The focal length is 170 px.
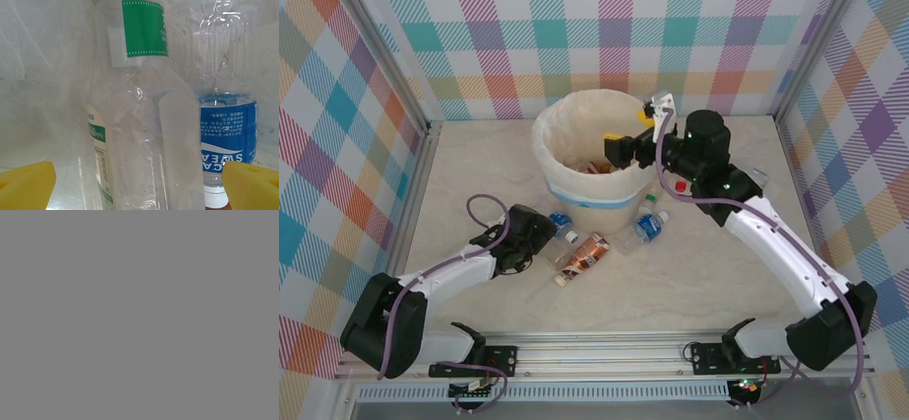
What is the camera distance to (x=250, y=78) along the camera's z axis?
15.3 centimetres

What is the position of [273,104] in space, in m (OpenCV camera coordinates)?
(0.107, -0.001, 0.132)

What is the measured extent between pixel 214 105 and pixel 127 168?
0.069 m

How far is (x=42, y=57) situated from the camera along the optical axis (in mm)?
104

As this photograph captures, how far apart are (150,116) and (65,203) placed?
9.3 cm

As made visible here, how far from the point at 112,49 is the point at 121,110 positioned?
0.103ft

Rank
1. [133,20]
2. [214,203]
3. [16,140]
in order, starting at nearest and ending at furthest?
1. [133,20]
2. [16,140]
3. [214,203]

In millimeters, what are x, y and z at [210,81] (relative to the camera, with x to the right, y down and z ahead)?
(78, -26, 182)

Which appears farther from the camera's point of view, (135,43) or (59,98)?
(59,98)

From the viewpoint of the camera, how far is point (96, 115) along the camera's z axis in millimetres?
85

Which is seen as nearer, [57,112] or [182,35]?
[57,112]

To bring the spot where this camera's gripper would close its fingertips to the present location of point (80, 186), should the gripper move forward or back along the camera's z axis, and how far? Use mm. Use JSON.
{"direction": "forward", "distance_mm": 31}

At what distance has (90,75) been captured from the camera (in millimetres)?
120

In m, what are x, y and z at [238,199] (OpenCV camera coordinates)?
(0.048, 0.044, 0.080)

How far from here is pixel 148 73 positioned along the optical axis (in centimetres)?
8.5

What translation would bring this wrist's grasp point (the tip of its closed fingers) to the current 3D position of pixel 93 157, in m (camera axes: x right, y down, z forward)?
(-0.033, 0.003, 0.034)

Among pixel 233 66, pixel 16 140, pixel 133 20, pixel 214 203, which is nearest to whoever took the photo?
pixel 133 20

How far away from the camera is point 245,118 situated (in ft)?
0.356

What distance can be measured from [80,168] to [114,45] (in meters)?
0.089

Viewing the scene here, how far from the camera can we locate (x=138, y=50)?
0.273ft

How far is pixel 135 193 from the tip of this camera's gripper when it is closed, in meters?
0.012

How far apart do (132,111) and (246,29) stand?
208 millimetres

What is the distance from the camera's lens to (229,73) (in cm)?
17.7

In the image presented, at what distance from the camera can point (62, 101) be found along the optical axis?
0.112 meters

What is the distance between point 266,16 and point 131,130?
260 millimetres

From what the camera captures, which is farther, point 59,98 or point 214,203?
point 214,203

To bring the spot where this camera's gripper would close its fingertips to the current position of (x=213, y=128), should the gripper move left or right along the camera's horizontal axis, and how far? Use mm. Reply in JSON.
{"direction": "right", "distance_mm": 48}
